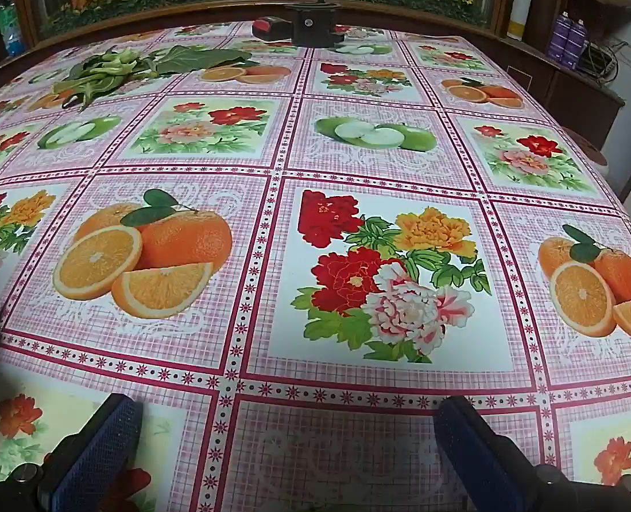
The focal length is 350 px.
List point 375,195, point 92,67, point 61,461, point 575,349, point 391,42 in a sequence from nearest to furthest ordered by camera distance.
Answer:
1. point 61,461
2. point 575,349
3. point 375,195
4. point 92,67
5. point 391,42

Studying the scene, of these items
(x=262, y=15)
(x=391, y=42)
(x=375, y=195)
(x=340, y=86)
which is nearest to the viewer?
(x=375, y=195)

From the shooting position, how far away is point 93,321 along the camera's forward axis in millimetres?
124

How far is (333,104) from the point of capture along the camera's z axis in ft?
0.887

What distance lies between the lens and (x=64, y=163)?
204 millimetres

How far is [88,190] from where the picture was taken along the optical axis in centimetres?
18.1

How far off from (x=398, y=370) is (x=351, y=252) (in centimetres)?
5.9

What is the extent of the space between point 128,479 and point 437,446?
0.104 metres

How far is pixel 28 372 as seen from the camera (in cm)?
10.4

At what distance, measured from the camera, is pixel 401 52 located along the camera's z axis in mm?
393

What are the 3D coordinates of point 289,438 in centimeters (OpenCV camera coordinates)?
(-0.8, 5.8, 10.2)

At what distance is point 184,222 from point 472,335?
141 millimetres

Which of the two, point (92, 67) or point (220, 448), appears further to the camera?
point (92, 67)

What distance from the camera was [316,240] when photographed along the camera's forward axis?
0.532ft

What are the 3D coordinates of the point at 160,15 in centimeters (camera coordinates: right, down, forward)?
(-50.4, -86.1, 93.3)

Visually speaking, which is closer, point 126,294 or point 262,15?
point 126,294

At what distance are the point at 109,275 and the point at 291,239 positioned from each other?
0.282 ft

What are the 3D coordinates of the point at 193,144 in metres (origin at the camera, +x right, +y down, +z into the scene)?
(-0.078, -0.076, 0.216)

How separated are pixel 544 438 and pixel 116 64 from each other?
18.96 inches

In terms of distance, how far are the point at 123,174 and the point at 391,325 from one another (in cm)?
17.8

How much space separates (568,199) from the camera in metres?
0.192

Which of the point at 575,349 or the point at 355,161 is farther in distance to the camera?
the point at 355,161

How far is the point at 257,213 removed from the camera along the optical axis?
17.2 cm
